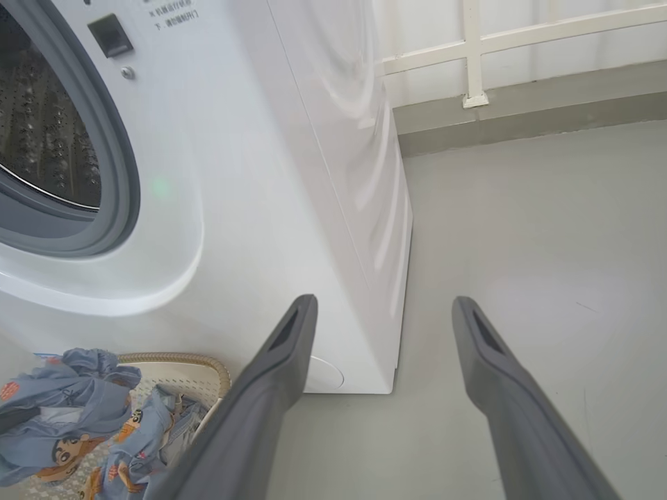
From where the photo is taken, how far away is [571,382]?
0.391 meters

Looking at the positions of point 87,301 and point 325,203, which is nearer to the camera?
point 325,203

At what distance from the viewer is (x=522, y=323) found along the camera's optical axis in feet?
1.556

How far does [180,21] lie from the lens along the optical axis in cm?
19.6

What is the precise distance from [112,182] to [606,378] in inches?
21.98

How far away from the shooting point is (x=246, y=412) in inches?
2.62

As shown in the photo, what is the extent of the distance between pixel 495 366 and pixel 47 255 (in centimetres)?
49.1

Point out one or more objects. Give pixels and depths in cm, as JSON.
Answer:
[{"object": "washing machine", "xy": [262, 173], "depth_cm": 25.1}, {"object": "white railing", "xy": [474, 49], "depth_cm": 84.9}, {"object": "uncovered steel drum", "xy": [12, 118], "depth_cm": 49.9}]

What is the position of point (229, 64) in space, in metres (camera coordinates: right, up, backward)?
(-0.059, 0.107, -0.205)

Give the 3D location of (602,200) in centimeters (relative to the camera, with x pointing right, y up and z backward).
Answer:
(50.9, 9.5, -59.9)

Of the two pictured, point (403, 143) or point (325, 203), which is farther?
point (403, 143)

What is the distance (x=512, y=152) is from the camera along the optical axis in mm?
823

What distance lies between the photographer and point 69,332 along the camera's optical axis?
1.642ft

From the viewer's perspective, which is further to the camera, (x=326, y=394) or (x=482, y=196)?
(x=482, y=196)

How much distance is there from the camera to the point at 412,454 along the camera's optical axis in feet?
1.307

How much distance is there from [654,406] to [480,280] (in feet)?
0.899

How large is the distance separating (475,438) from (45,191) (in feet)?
1.980

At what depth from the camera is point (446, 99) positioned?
1.017 meters
